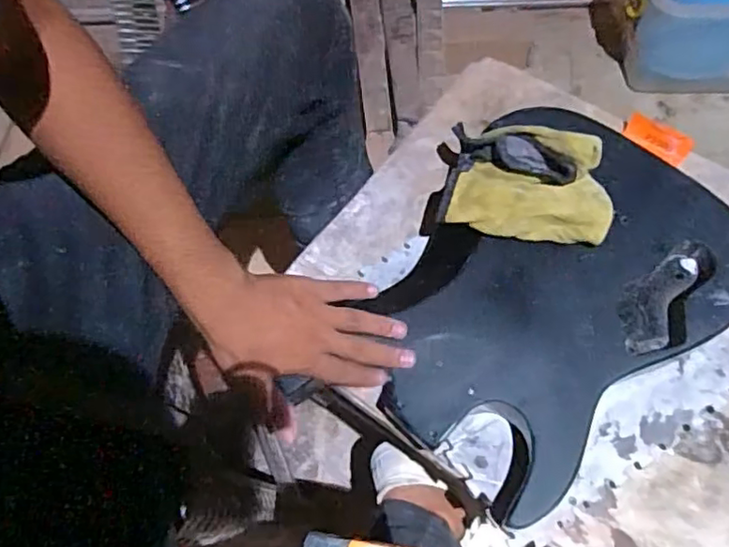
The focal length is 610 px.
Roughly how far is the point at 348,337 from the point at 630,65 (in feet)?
3.107

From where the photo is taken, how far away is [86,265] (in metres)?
0.461

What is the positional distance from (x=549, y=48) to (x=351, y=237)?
2.590 ft

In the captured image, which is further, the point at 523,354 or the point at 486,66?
the point at 486,66

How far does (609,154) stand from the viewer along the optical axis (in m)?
0.598

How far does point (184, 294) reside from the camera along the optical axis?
45.8 centimetres

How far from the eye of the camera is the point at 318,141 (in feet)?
1.981

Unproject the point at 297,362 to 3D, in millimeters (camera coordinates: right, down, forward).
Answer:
(-56, 75, 513)

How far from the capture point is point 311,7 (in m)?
0.517

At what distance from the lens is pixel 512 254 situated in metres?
0.589

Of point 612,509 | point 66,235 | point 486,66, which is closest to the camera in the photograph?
point 66,235

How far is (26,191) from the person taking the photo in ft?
1.534

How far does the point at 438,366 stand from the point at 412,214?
0.194 meters

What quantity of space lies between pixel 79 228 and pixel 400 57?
854 millimetres

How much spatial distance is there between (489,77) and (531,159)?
209 millimetres

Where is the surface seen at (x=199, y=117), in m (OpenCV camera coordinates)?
(-0.136, -0.128, 0.500)

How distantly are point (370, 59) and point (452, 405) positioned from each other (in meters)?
0.826

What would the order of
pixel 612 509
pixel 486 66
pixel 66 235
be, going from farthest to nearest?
pixel 486 66 > pixel 612 509 > pixel 66 235

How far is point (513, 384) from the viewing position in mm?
534

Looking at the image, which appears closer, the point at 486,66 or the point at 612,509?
the point at 612,509

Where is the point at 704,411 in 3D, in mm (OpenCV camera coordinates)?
(314, 128, 556)

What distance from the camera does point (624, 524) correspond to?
0.533m

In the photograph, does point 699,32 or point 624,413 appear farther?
point 699,32
